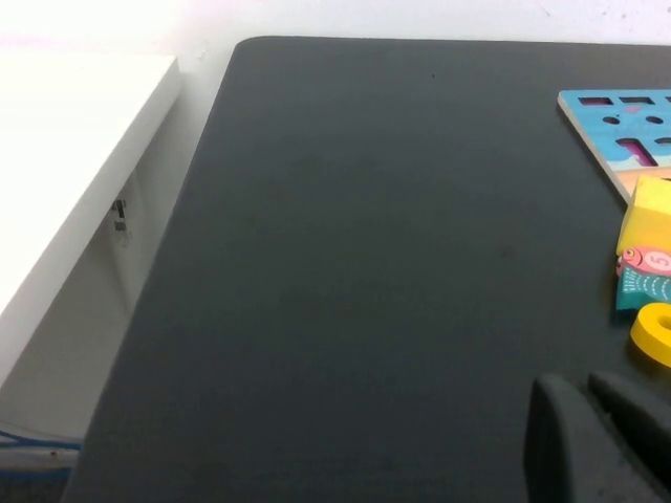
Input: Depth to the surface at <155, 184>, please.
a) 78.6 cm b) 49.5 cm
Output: a
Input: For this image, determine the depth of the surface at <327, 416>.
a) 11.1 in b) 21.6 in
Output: a
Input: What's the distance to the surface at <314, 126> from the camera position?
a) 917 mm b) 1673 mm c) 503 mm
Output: c
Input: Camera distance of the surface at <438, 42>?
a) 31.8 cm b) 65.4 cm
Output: b
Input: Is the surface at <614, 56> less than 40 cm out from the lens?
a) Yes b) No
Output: b
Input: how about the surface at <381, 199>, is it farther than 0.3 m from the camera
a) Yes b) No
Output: a
